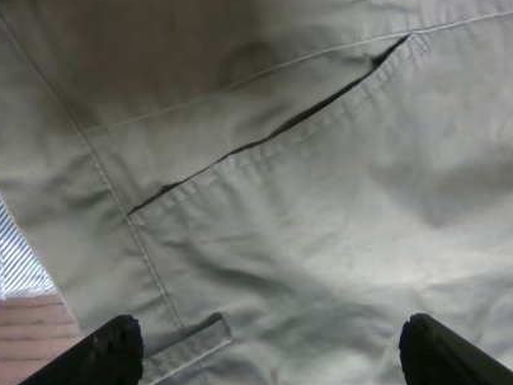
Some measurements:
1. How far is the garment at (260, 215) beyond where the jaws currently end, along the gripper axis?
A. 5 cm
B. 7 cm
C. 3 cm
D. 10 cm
D
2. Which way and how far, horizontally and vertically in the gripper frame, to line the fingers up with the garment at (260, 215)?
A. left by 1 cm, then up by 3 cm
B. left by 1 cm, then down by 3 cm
B
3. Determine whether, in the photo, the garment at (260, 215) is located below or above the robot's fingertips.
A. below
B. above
B
